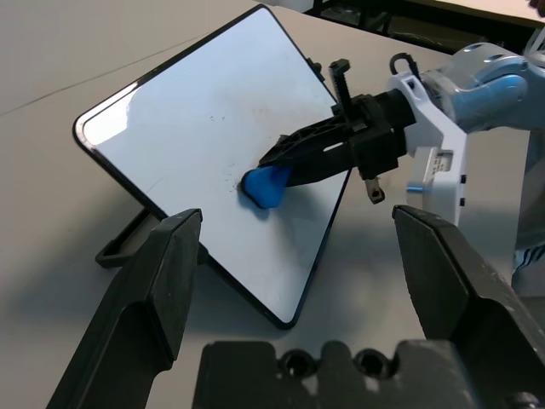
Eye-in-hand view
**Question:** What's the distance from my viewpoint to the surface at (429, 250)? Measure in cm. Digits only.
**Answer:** 9.0

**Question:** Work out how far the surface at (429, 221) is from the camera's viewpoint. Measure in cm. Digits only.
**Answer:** 9.4

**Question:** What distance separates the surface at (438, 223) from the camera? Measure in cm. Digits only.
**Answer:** 9.2

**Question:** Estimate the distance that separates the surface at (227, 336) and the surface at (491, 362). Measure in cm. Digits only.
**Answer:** 19.9

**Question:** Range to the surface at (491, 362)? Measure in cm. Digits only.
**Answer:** 7.0

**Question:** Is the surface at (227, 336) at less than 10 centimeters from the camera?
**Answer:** no

